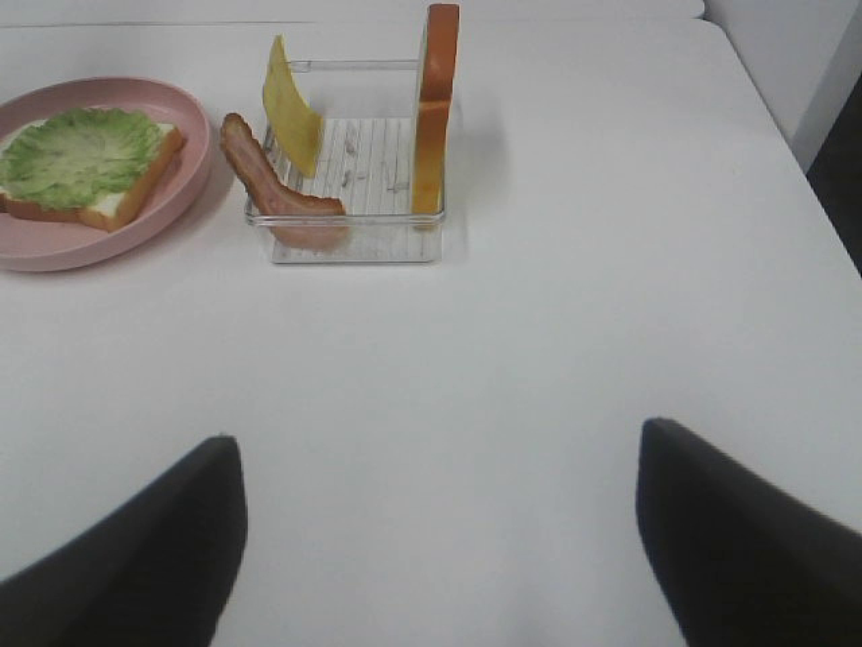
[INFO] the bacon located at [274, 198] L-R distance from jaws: left 9.8 cm
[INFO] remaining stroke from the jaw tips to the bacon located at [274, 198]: 34.6 cm
